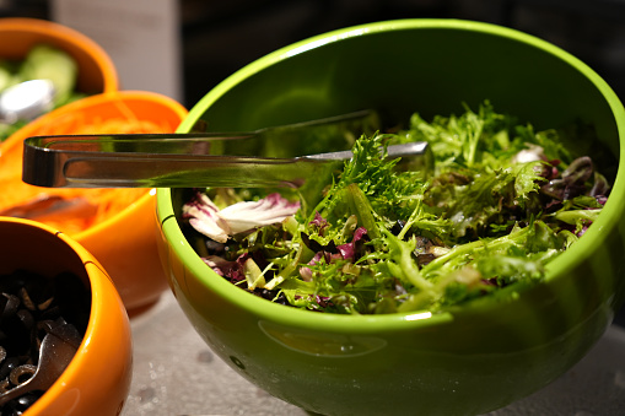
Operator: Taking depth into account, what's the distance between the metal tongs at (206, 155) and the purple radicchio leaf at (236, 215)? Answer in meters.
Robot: 0.046 m
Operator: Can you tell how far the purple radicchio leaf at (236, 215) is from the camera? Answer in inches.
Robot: 22.1 in
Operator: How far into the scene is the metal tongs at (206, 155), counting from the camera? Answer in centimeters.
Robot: 52.9 cm
